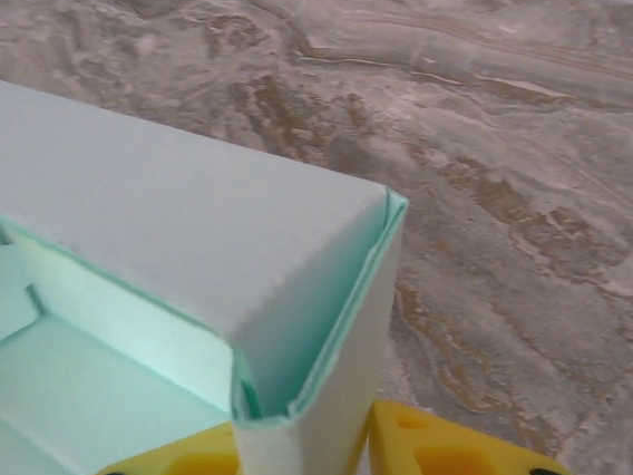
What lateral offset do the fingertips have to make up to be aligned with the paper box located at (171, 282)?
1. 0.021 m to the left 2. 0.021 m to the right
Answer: 1.
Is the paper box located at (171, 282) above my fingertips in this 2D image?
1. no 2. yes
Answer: 2.
